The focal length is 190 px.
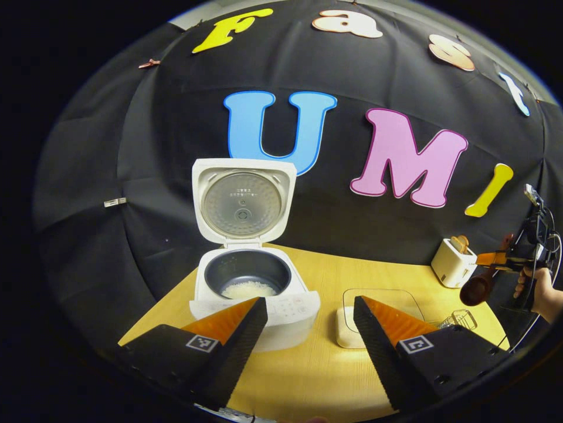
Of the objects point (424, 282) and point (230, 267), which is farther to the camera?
point (424, 282)

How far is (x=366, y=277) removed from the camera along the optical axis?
600 millimetres

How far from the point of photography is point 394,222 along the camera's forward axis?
1.850 feet

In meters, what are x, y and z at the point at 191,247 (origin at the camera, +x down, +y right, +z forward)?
(0.185, -0.433, 0.808)

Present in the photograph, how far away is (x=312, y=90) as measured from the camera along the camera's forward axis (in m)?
0.42

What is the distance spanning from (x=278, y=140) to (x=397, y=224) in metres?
0.51

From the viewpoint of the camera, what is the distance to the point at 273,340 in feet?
0.91

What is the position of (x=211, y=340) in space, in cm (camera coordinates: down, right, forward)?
(7.3, -4.0, 7.0)

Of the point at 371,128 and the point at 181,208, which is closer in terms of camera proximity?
the point at 371,128

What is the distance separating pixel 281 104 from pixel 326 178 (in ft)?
0.94

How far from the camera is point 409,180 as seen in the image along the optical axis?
465mm

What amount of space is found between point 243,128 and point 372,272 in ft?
2.40

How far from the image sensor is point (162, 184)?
66.7 cm

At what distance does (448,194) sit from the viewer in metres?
0.44

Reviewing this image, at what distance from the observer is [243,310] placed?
0.392 feet

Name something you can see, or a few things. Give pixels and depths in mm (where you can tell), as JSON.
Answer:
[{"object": "white rice cooker", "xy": [254, 290], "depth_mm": 476}, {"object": "yellow wooden table", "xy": [318, 376]}, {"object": "clear-lidded box", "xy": [348, 328]}]

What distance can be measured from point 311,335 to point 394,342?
1.345 ft

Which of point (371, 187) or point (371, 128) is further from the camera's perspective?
point (371, 187)
